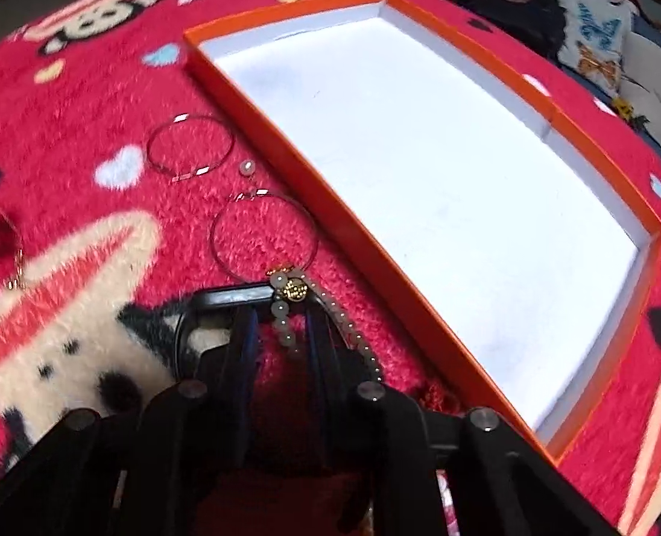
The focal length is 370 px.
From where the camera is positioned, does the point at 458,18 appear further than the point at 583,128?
Yes

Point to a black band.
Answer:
[218, 300]

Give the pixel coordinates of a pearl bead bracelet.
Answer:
[280, 309]

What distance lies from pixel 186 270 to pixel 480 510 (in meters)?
0.141

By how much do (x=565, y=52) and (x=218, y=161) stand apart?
1.476 meters

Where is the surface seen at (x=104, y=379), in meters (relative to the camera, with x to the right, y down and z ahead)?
(-0.088, 0.047, 0.124)

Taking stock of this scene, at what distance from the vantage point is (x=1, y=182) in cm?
15.4

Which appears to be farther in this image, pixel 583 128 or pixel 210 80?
pixel 583 128

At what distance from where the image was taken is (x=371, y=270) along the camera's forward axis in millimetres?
150

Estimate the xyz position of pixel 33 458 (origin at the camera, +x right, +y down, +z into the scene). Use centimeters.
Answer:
(-5.8, 4.2, 5.0)

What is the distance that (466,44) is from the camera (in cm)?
23.6

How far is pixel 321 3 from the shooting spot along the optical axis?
235mm

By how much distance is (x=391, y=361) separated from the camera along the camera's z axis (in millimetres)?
151

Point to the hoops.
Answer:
(190, 150)

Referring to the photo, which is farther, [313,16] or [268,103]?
[313,16]

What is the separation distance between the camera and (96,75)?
0.207 meters

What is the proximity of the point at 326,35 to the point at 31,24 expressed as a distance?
13.56 inches

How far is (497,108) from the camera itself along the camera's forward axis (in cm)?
23.8

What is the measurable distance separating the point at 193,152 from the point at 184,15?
0.189 metres

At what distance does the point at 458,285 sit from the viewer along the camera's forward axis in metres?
0.167
